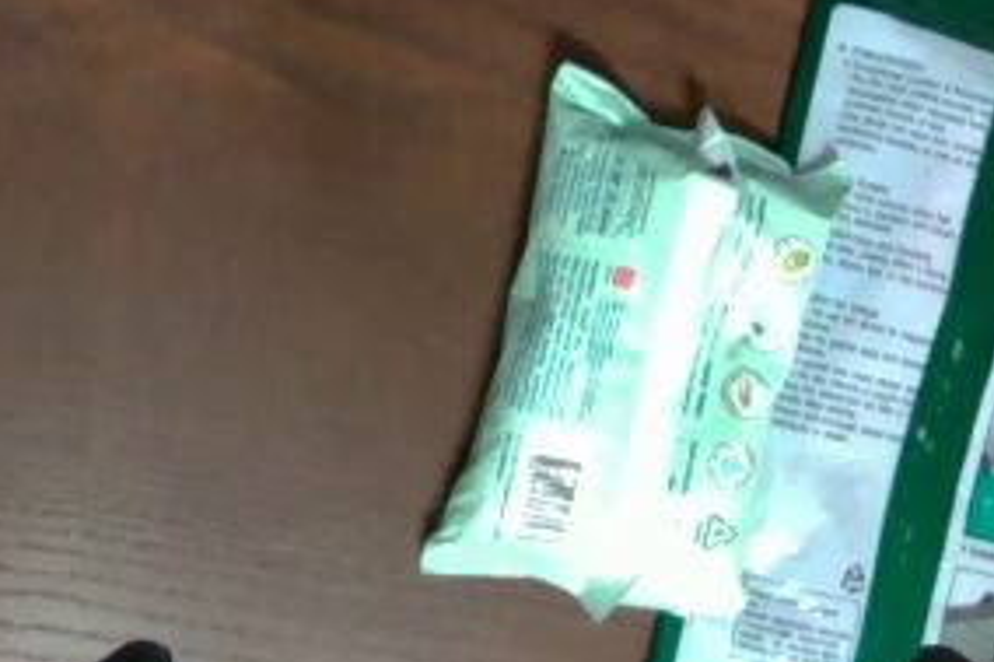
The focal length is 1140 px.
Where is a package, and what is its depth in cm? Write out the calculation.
Location: (677, 232)
Endpoints: (577, 595), (708, 115)
Apparent size = √((708 − 577)² + (595 − 115)²) = 498 px
Real size ≈ 12.6 cm
Distance from the camera = focal length × real size / apparent size = 1140 × 12.6 / 498 = 28.8 cm
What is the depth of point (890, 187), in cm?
31.2
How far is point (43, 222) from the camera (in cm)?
27.4
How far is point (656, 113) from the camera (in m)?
0.31
